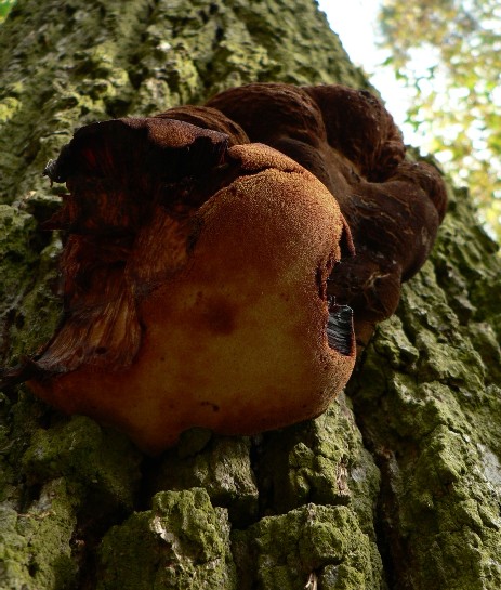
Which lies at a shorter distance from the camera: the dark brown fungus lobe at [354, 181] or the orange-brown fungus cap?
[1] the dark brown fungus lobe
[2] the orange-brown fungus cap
[2]
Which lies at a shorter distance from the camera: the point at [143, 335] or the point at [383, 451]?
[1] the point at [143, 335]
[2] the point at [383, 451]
[1]
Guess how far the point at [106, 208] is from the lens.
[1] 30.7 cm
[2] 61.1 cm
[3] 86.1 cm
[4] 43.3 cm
[4]
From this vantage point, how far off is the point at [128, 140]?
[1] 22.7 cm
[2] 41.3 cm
[2]
